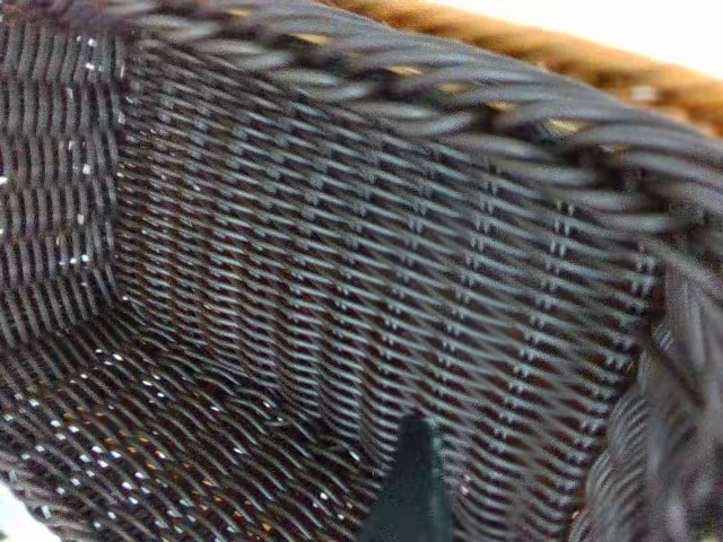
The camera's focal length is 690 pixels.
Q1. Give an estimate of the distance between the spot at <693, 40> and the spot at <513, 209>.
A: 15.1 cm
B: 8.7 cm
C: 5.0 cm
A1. B

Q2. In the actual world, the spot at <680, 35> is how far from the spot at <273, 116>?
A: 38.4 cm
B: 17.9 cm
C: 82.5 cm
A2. B

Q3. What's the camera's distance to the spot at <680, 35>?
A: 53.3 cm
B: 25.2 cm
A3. B

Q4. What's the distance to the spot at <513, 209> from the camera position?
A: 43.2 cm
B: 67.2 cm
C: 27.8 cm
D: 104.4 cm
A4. C

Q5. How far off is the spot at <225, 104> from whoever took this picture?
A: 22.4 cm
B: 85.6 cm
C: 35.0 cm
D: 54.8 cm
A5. C

